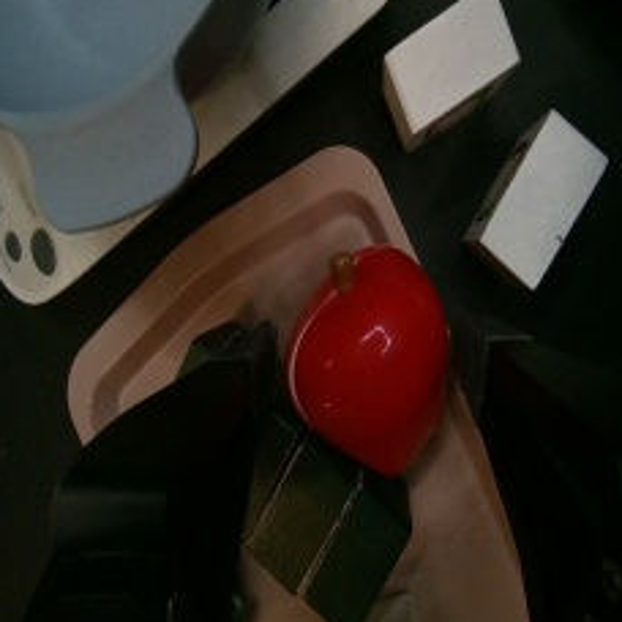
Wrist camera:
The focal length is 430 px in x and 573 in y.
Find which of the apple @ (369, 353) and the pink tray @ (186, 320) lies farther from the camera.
pink tray
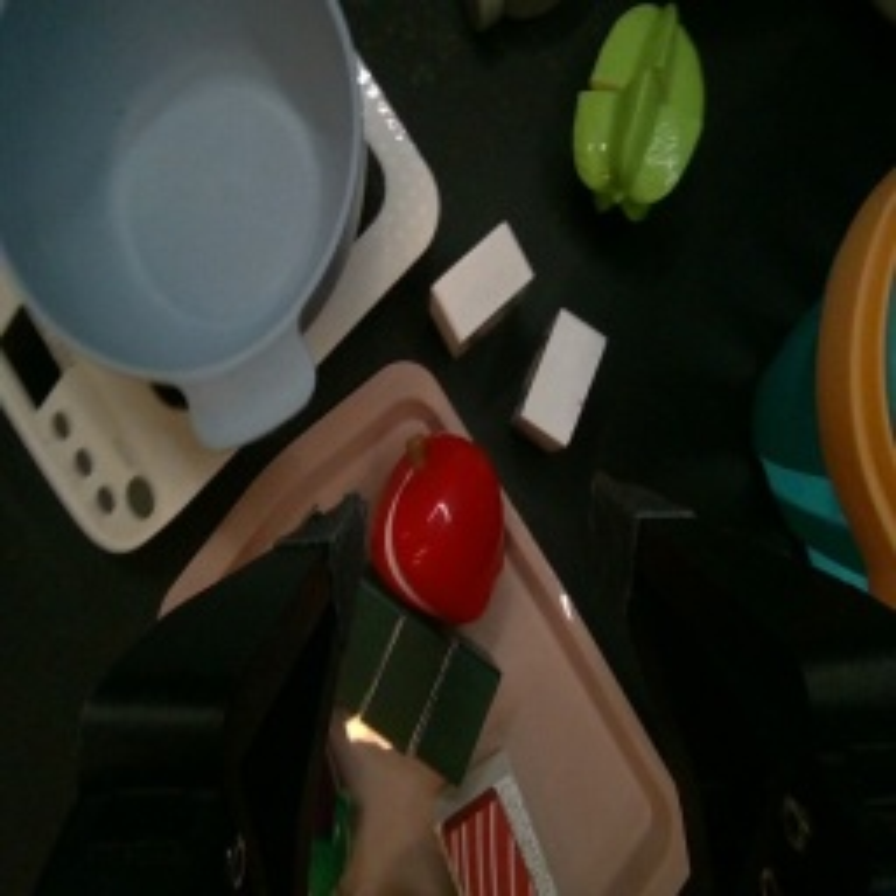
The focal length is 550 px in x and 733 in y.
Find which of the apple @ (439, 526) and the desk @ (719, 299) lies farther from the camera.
desk
